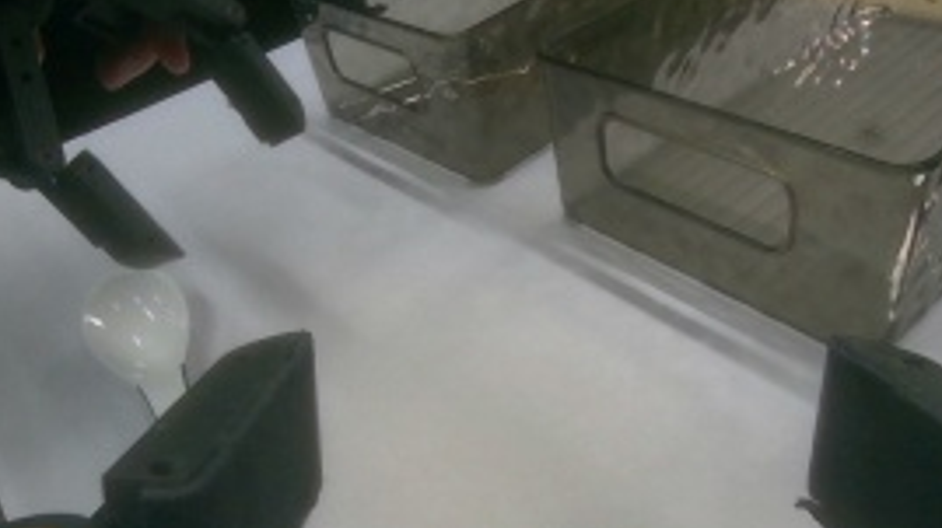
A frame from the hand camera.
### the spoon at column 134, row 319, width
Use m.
0.040 m

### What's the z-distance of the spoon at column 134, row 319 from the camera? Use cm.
Around 31.6 cm.

